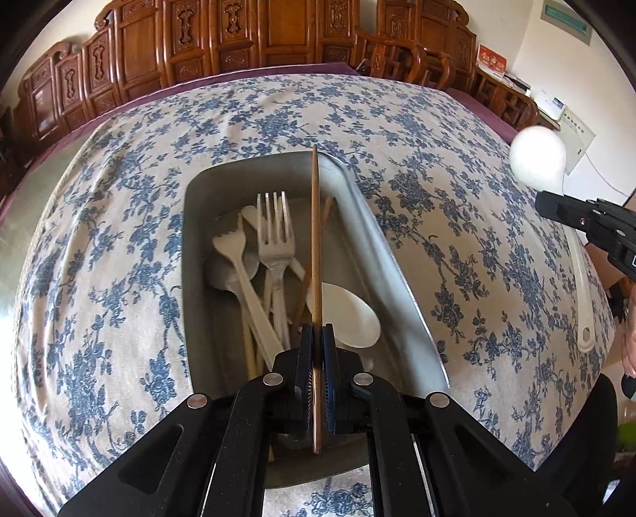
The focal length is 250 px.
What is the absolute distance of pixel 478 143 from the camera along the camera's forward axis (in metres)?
0.362

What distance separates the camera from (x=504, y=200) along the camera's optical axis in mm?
275

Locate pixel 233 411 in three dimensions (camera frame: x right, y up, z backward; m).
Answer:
(-0.025, -0.042, -0.061)

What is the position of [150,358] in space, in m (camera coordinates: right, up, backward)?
(-0.125, -0.066, -0.142)

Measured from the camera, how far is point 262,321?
0.484ft

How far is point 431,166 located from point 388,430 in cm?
32.4

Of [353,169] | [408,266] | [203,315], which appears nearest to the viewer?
[203,315]

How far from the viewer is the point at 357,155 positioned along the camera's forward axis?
273 millimetres

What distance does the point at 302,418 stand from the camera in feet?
0.214

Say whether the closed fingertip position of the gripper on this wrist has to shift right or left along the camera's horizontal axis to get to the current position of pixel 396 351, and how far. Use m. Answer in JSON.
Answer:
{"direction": "right", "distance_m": 0.054}

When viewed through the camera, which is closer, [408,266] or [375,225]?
[375,225]

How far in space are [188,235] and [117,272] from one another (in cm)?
11.0

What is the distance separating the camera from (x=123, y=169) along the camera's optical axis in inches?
9.55

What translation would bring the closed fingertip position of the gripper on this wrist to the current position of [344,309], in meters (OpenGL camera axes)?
(0.018, 0.009, -0.027)

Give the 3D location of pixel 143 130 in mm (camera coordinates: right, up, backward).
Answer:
(-311, 250, -299)

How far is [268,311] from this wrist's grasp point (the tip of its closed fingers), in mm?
43

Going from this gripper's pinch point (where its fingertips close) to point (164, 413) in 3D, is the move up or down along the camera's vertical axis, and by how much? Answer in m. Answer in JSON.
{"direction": "down", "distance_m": 0.065}

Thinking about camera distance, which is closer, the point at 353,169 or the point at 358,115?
the point at 353,169

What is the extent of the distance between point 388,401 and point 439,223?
0.702 feet

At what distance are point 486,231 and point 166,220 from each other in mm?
347

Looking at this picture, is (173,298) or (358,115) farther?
(358,115)

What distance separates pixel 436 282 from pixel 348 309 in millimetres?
93

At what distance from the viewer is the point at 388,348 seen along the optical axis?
0.163 m

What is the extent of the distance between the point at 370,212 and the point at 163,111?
0.476 metres

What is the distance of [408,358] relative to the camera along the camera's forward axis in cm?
13.9

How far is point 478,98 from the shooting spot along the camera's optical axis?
0.964 meters

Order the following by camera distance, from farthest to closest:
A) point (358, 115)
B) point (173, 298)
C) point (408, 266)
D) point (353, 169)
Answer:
point (358, 115) → point (353, 169) → point (408, 266) → point (173, 298)
